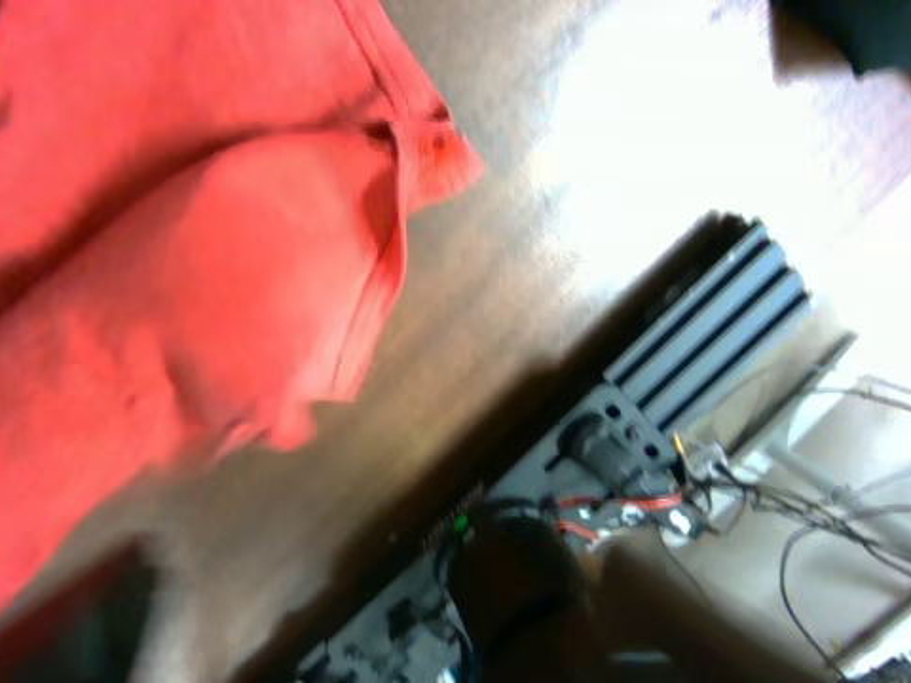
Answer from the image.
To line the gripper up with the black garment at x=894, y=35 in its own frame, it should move 0.216 m to the right and 0.081 m up.
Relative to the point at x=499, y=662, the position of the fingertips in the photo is higher.
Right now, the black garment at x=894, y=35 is 0.314 m from the gripper tips.
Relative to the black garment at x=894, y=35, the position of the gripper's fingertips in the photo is lower.
